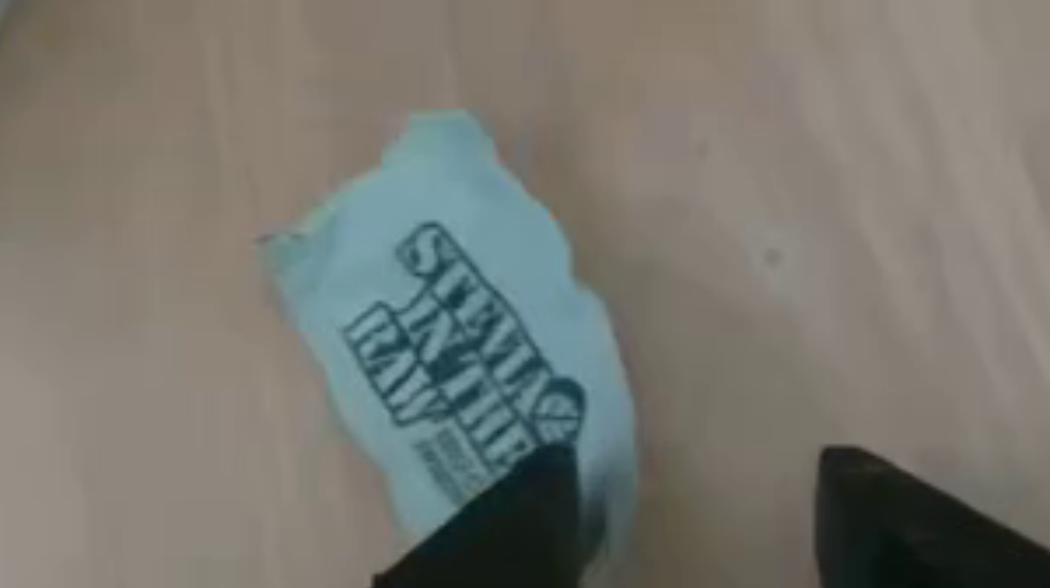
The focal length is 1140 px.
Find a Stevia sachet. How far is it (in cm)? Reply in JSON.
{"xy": [460, 369], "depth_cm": 12.7}
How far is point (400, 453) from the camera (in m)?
0.128
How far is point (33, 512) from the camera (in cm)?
14.3
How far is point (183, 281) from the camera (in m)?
0.145
